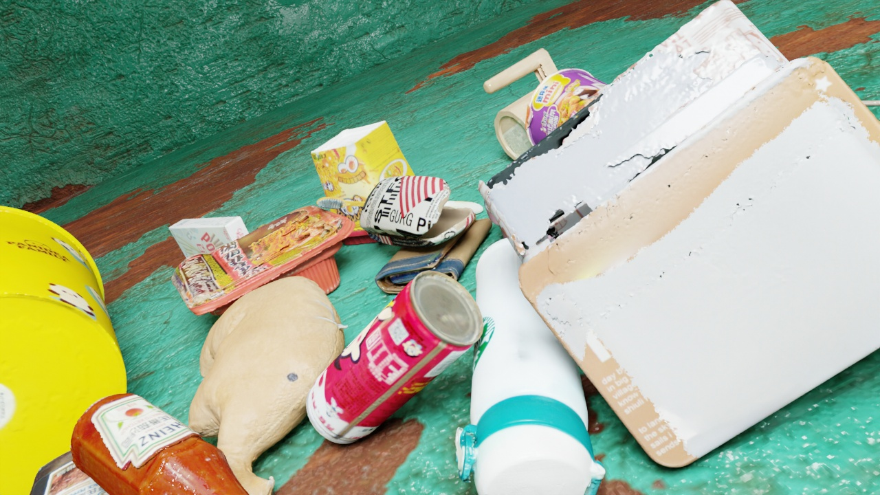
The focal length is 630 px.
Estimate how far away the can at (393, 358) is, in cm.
40.6
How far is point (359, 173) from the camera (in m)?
0.73
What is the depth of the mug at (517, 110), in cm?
82.2
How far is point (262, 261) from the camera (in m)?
0.66
